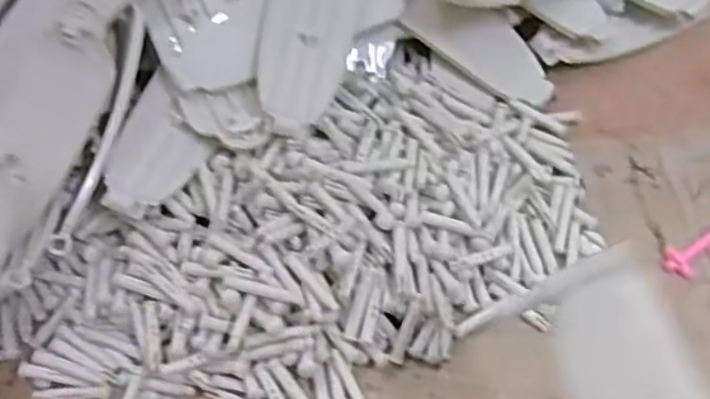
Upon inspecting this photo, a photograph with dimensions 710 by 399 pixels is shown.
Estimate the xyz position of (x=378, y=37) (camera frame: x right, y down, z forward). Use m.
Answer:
(0.017, -0.097, 0.469)

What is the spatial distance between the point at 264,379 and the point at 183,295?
6.0cm

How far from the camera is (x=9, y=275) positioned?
39.2 cm

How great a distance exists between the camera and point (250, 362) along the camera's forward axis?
0.38 metres

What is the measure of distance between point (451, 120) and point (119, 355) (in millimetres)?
222

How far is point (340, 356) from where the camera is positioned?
0.38 m

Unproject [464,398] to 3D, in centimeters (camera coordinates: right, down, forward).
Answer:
(5.7, 10.3, 36.8)

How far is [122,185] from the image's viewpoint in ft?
1.37

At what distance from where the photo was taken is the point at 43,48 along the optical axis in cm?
44.5

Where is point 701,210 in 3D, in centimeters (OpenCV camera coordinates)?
(20.4, 0.6, 41.6)

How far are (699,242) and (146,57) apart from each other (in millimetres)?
332

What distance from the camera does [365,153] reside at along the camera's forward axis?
424mm

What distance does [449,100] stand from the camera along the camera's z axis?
0.46 m

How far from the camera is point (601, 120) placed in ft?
1.51

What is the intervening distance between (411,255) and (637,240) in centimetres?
13.3

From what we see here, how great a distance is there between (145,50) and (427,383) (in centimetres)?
24.8

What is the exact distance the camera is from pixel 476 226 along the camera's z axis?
395 mm

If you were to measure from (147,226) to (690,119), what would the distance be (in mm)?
331
